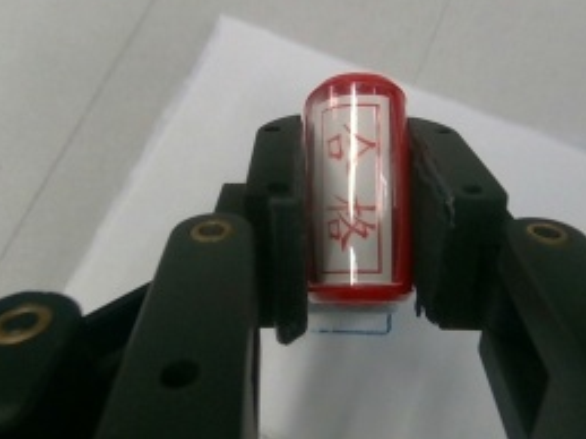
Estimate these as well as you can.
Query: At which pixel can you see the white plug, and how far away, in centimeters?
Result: This photo doesn't show any white plug.
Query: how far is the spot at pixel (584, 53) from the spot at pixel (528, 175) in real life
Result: Straight line: 4.9cm.
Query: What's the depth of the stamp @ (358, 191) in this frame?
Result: 9.9cm.
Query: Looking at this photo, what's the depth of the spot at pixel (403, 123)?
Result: Its depth is about 10.5cm.
